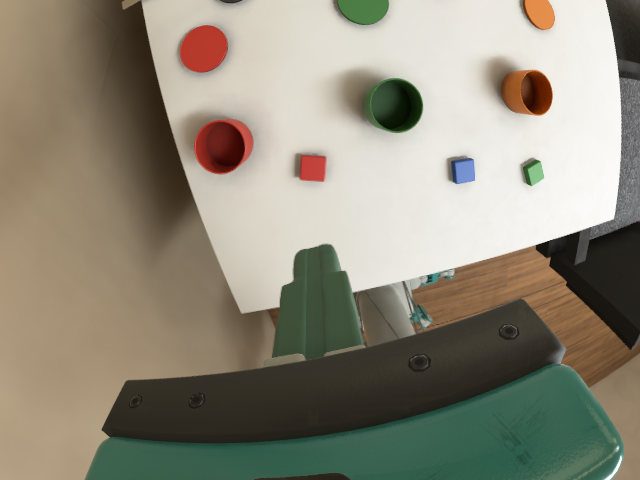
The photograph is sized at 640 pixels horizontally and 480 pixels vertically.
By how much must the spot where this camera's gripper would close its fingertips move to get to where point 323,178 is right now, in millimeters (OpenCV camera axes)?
(5, -95, 246)

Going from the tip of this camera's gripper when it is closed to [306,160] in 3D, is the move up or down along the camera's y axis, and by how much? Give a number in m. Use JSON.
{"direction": "up", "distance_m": 0.117}

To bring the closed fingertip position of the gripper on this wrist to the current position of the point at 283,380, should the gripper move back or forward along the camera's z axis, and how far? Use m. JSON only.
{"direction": "back", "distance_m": 0.092}

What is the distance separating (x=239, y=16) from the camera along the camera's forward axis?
0.31m

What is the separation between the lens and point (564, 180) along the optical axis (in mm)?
415

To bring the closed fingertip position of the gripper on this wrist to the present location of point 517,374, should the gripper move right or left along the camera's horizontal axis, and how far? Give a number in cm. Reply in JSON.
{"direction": "right", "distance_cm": 3.8}

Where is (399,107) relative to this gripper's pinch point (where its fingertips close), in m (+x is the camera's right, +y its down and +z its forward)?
(0.106, -0.188, 0.212)

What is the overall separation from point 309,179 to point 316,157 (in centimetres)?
3.1

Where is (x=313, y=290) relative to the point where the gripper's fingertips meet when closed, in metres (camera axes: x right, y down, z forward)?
(-0.002, 0.007, -0.039)

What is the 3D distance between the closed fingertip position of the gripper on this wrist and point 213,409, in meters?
0.10

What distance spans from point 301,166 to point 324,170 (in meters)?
0.03

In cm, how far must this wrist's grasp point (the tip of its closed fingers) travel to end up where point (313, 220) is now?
28.9

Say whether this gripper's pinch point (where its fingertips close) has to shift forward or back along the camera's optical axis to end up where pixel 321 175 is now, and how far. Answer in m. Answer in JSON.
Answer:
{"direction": "forward", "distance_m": 0.245}

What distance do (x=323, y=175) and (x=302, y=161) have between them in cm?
3.4

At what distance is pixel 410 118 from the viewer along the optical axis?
14.21 inches

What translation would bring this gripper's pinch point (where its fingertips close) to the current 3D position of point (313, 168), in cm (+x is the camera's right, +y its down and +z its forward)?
(-0.8, -10.7, 24.0)

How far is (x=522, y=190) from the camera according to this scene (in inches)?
16.69

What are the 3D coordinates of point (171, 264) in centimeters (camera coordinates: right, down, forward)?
(-41.2, 6.8, 76.4)

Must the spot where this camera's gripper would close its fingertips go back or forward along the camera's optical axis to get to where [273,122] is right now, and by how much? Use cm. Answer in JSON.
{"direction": "forward", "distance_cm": 22.6}

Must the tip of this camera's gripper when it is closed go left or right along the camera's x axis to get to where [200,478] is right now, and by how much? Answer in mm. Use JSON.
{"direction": "left", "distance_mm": 21}
